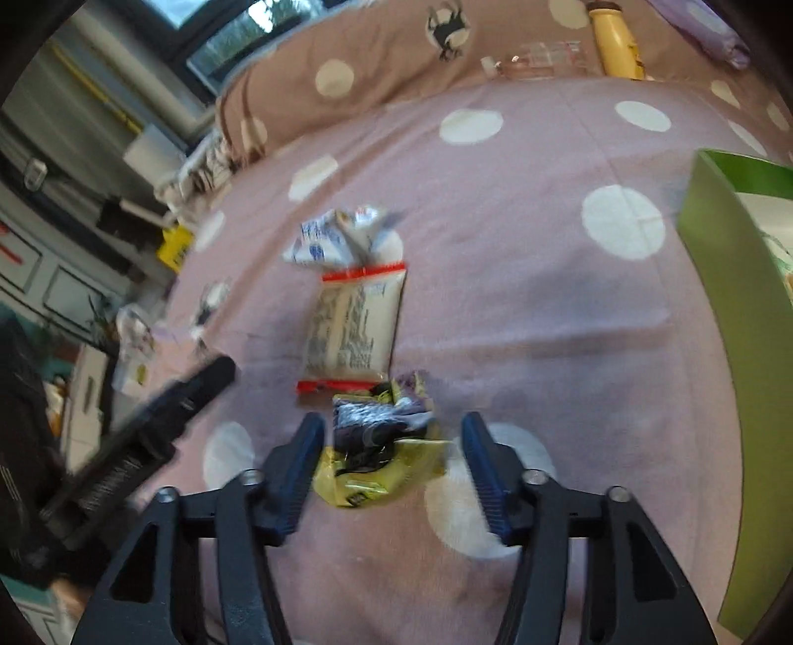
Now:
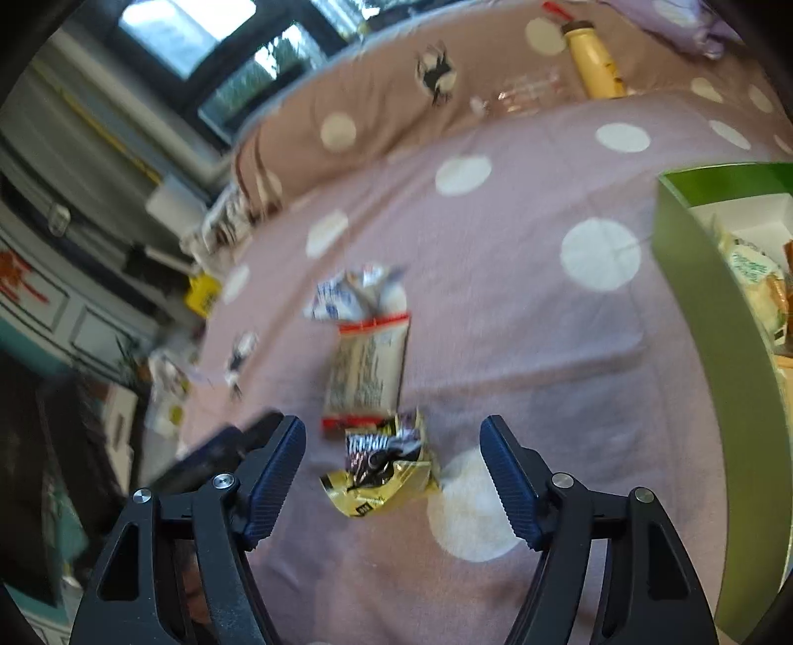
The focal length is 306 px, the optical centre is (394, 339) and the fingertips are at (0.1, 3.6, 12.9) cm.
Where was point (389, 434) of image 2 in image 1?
[387, 405]
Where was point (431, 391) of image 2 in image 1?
[431, 353]
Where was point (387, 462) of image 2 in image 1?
[389, 440]
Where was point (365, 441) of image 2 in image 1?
[359, 413]
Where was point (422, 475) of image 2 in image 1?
[431, 457]
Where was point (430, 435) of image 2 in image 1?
[435, 407]
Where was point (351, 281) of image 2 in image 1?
[341, 221]
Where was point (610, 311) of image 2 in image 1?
[636, 282]
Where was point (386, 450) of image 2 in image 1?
[387, 424]
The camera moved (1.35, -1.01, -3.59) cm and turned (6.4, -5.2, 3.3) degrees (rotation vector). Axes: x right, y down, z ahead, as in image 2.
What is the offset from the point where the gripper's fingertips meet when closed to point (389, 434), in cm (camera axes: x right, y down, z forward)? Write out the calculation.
Same point in image 1: (387, 405)
Lens distortion: small
Without the rotation = (387, 405) rotated by (-6.4, 5.2, -3.3) degrees = (420, 442)
Parallax in x = 420 - 389 = 31 px
Pixels from centre = 420 - 394 = 26 px
Depth = (focal length · move right - pixels from centre · move ahead) / parallax = (306 · 1.35 - 26 · (-3.59)) / 31 = (413.1 - (-93.34)) / 31 = 506.44 / 31 = 16.3 cm
Right of the camera ≈ -0.3 cm
Down from the camera ≈ 5.3 cm
Offset = (right, down, depth) - fingertips = (-0.3, 5.3, 16.3) - (0.1, 3.6, 12.9) = (-0.4, 1.7, 3.4) cm
Would closing now pinch that exact spot? no
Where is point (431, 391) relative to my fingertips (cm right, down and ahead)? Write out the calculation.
Same point in image 1: (431, 353)
Lens distortion: small
Without the rotation = (431, 353) rotated by (-6.4, 5.2, -3.3) degrees = (462, 385)
Parallax in x = 462 - 431 = 31 px
Pixels from centre = 462 - 394 = 68 px
Depth = (focal length · move right - pixels from centre · move ahead) / parallax = (306 · 1.35 - 68 · (-3.59)) / 31 = (413.1 - (-244.12)) / 31 = 657.22 / 31 = 21.2 cm
Right of the camera = (x - centre x) · depth / focal length = (431 - 394) · 21.2 / 306 = 2.6 cm
Down from the camera = (y - centre y) · depth / focal length = (391 - 339) · 21.2 / 306 = 3.6 cm
Offset = (right, down, depth) - fingertips = (2.6, 3.6, 21.2) - (0.1, 3.6, 12.9) = (2.5, 0.0, 8.3) cm
Would closing now pinch that exact spot? no
